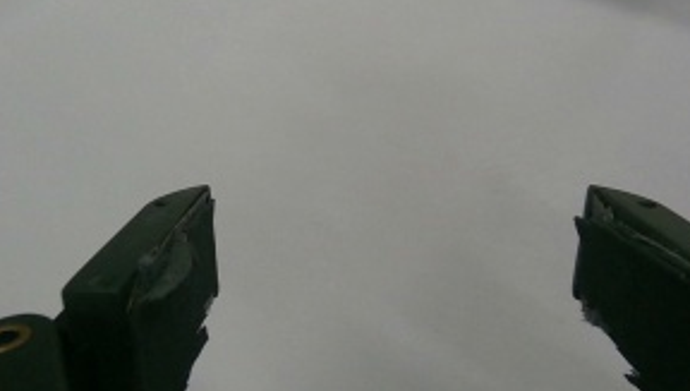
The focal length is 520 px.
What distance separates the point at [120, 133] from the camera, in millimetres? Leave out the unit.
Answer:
217
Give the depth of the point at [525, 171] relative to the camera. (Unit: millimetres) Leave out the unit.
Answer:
189
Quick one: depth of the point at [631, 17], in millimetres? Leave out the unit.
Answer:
220
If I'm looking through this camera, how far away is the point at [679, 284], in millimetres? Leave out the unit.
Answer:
71
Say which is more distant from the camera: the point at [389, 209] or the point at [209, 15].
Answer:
point at [209, 15]
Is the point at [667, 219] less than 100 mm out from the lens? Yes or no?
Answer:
Yes.
